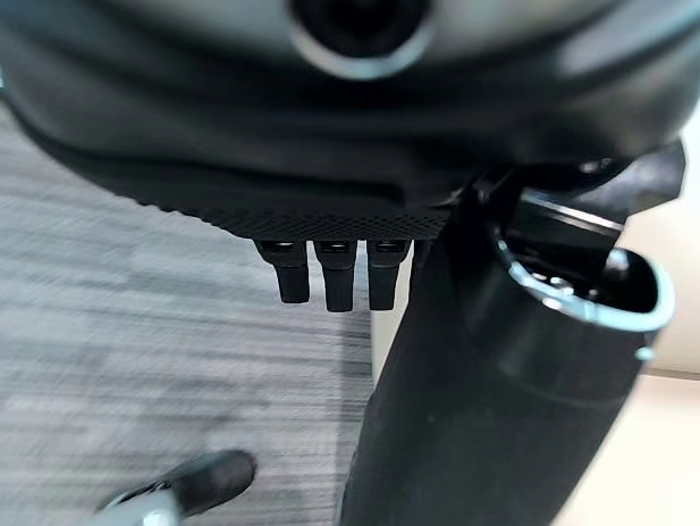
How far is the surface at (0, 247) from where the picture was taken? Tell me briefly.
The surface at (0, 247) lies at roughly 21.7 inches from the camera.

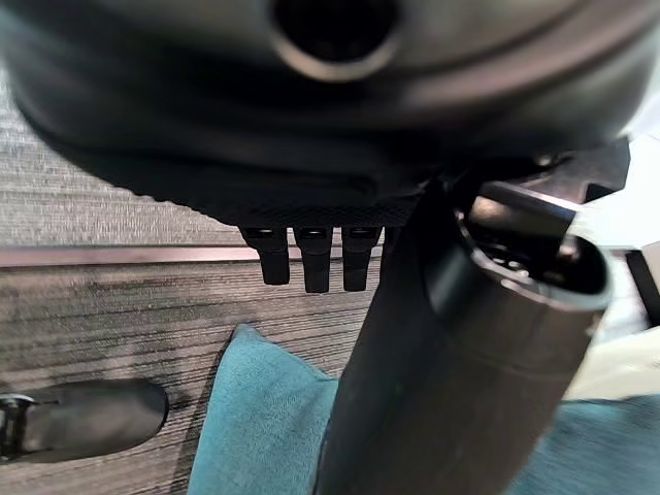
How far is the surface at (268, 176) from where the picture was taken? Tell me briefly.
The surface at (268, 176) lies at roughly 2.4 inches from the camera.

